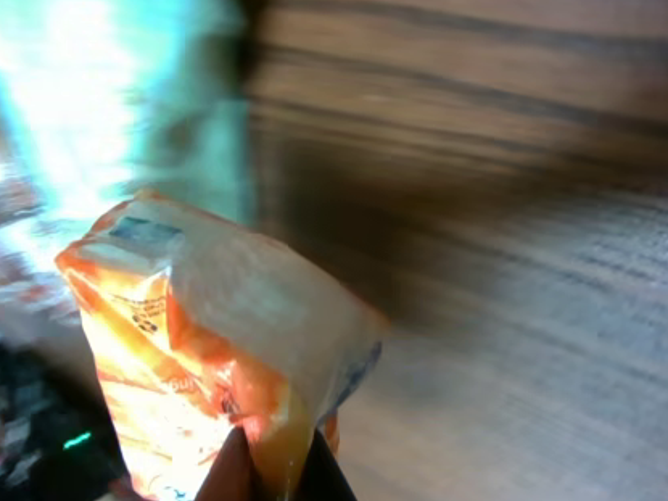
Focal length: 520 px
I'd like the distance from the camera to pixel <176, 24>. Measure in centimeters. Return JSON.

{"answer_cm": 9.6}

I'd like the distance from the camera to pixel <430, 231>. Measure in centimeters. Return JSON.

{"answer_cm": 10.4}

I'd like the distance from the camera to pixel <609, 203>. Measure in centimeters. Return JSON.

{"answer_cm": 8.1}

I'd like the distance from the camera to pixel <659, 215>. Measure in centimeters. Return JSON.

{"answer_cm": 7.7}

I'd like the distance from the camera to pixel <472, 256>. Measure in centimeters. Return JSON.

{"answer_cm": 10.1}

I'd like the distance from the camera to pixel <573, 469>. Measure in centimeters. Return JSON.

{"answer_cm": 12.1}

